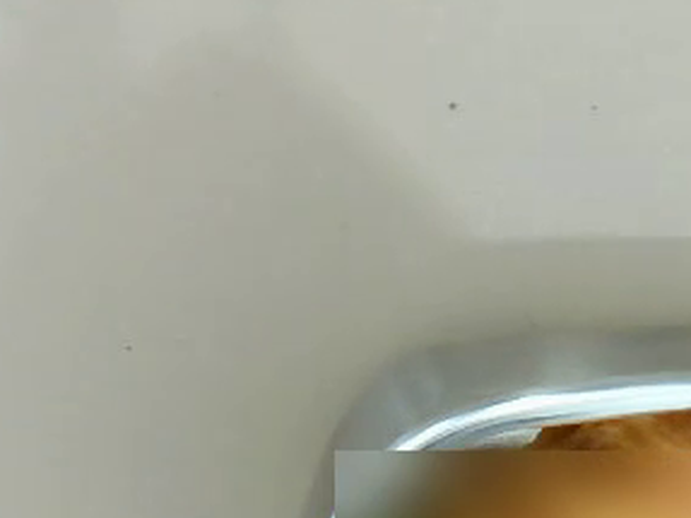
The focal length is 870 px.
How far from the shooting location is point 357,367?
0.550 feet

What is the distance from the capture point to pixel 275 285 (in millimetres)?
163

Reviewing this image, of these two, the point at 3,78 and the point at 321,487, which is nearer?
the point at 3,78

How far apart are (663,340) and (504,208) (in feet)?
0.128

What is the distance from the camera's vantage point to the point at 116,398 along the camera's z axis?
16.7cm

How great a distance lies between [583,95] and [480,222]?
0.031 m

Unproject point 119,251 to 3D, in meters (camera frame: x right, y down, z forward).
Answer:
(-0.042, -0.002, 0.160)

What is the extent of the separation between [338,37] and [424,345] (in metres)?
0.060

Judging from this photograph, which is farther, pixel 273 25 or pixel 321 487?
pixel 321 487

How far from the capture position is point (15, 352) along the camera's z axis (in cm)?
16.3

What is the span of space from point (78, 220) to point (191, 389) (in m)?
0.039

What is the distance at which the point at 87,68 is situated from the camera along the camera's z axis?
15.2 centimetres

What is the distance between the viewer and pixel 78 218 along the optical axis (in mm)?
158

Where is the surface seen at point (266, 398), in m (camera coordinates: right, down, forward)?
(-0.016, 0.027, 0.168)

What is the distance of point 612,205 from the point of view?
163 mm

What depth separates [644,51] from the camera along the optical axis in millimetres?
156

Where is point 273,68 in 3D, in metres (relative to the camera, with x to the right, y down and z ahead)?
(-0.013, -0.034, 0.154)

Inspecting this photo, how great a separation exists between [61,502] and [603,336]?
0.378ft

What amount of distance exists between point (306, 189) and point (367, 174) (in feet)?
0.037

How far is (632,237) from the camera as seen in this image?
0.539 ft

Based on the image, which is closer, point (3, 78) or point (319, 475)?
point (3, 78)
